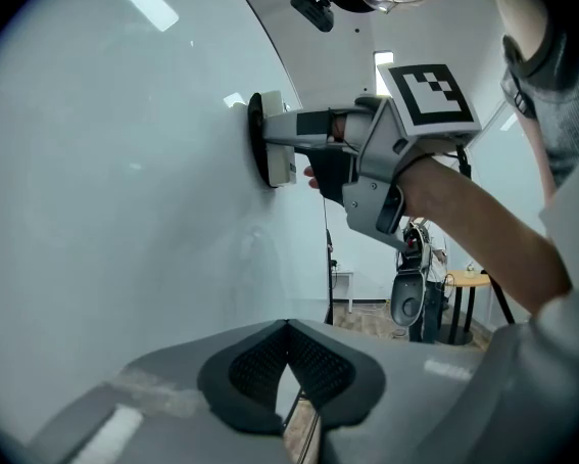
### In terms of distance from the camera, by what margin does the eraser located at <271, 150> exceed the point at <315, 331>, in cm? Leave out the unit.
7.1

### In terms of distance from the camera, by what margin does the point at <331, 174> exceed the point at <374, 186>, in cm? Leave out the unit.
5.0

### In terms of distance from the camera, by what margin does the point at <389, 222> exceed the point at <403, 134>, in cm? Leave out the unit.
3.9

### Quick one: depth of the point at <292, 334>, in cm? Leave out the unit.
8.9

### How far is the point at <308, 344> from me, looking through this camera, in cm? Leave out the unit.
7.4

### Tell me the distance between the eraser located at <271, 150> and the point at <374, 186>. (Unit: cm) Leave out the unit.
10.6

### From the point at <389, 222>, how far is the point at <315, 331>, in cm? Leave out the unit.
10.9

